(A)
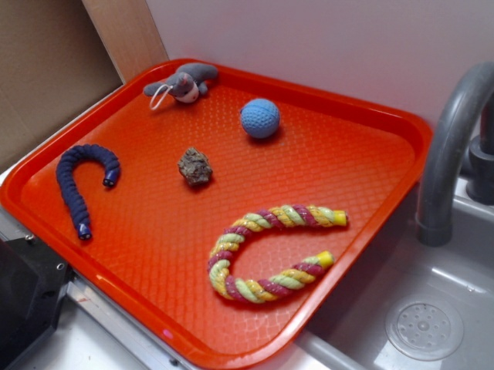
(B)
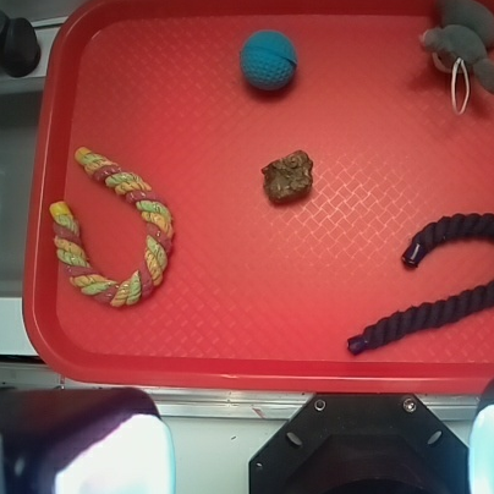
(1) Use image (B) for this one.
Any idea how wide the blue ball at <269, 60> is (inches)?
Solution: 1.6
